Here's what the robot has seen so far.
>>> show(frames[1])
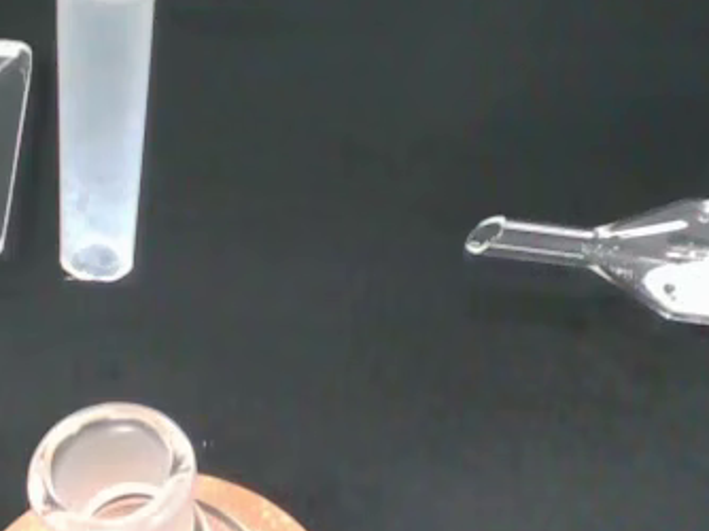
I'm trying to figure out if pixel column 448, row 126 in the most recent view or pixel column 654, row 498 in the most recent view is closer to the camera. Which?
Of pixel column 448, row 126 in the most recent view and pixel column 654, row 498 in the most recent view, the camera is closer to pixel column 654, row 498 in the most recent view.
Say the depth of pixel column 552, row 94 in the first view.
Pixel column 552, row 94 in the first view has a depth from the camera of 17.2 inches.
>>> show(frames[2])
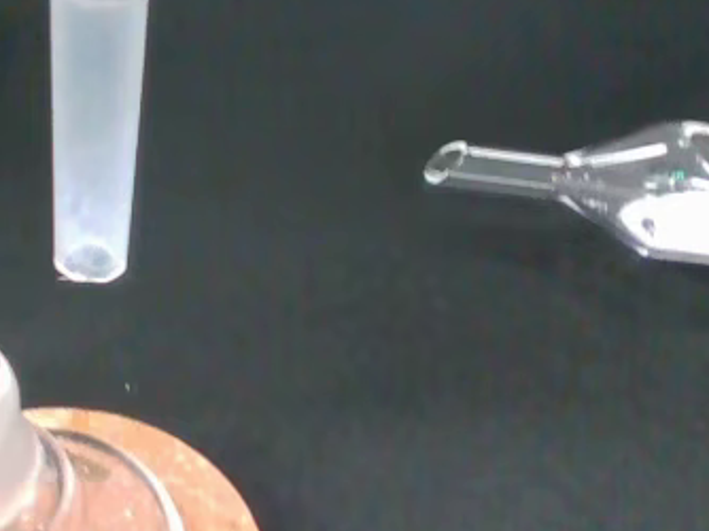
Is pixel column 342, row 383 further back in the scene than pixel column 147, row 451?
Yes
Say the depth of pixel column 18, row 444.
Pixel column 18, row 444 sits 7.0 inches from the camera.
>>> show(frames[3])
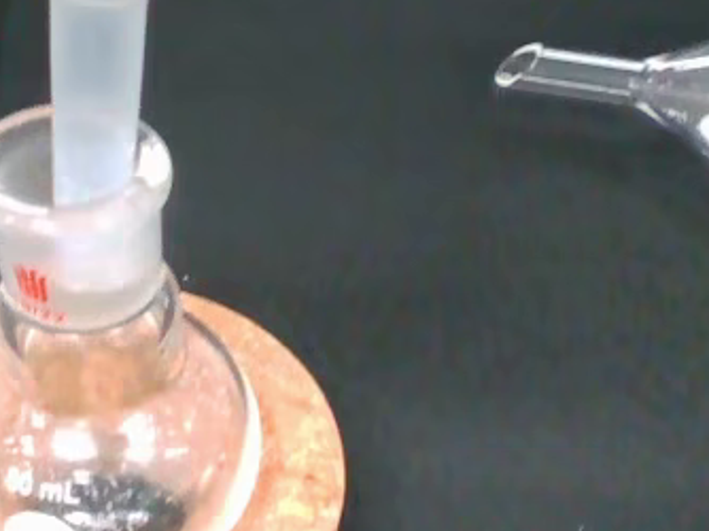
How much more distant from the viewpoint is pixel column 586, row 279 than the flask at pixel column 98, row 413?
Pixel column 586, row 279 sits deeper in the scene than the flask at pixel column 98, row 413, by 4.2 inches.
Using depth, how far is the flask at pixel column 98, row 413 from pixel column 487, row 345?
The Euclidean distance from the flask at pixel column 98, row 413 to pixel column 487, row 345 measures 4.3 inches.
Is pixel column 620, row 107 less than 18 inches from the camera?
Yes
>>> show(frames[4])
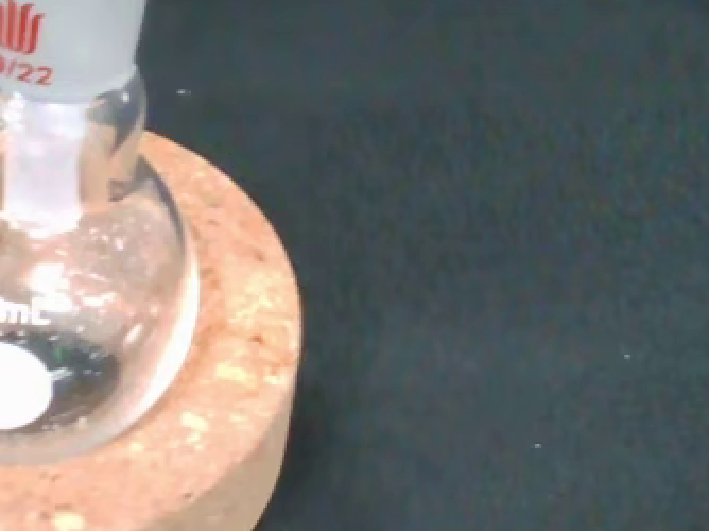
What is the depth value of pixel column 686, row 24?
The camera is separated from pixel column 686, row 24 by 10.6 inches.
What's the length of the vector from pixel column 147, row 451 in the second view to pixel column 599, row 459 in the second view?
The vector from pixel column 147, row 451 in the second view to pixel column 599, row 459 in the second view has a length of 4.2 inches.
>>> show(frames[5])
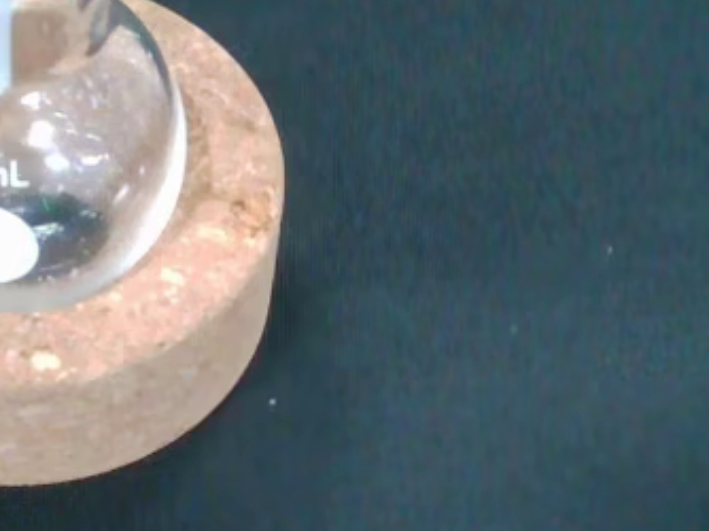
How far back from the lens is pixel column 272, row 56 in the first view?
Seen from the camera, pixel column 272, row 56 in the first view lies at a depth of 17.1 inches.
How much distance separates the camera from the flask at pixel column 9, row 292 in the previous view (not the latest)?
Measured from the camera, the flask at pixel column 9, row 292 in the previous view (not the latest) is 5.8 inches away.
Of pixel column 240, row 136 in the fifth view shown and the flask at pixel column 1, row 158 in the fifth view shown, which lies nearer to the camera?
Depth-wise, of pixel column 240, row 136 in the fifth view shown and the flask at pixel column 1, row 158 in the fifth view shown, the nearer is the flask at pixel column 1, row 158 in the fifth view shown.
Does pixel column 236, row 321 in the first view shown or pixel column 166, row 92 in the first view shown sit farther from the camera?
Of pixel column 236, row 321 in the first view shown and pixel column 166, row 92 in the first view shown, the camera is farther from pixel column 166, row 92 in the first view shown.
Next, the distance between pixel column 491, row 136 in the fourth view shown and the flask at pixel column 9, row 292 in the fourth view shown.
In the real scene, pixel column 491, row 136 in the fourth view shown and the flask at pixel column 9, row 292 in the fourth view shown are separated by 4.6 inches, point to point.
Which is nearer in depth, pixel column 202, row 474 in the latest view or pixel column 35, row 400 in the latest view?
Looking at pixel column 202, row 474 in the latest view and pixel column 35, row 400 in the latest view, the camera sits closer to pixel column 35, row 400 in the latest view.
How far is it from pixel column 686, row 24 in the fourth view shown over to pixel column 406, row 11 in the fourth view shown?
The distance separating pixel column 686, row 24 in the fourth view shown and pixel column 406, row 11 in the fourth view shown is roughly 2.3 inches.
